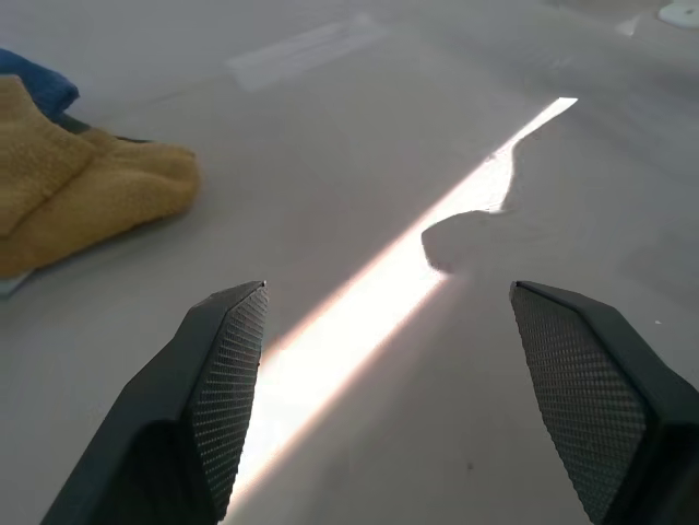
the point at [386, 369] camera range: 7.5 in
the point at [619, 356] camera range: 2.6 in
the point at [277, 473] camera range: 6.4 in
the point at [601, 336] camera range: 2.8 in
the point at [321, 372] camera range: 7.5 in
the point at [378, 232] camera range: 9.5 in
